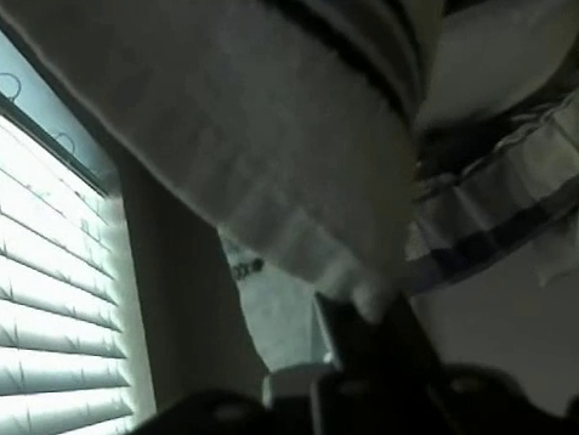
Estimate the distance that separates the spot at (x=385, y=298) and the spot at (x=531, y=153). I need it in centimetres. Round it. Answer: Between the spot at (x=385, y=298) and the spot at (x=531, y=153), the distance is 96 centimeters.
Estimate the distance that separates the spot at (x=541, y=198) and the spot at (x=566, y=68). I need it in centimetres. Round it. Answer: Between the spot at (x=541, y=198) and the spot at (x=566, y=68), the distance is 16 centimeters.
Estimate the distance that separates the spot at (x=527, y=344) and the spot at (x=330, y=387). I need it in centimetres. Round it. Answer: Between the spot at (x=527, y=344) and the spot at (x=330, y=387), the distance is 146 centimeters.
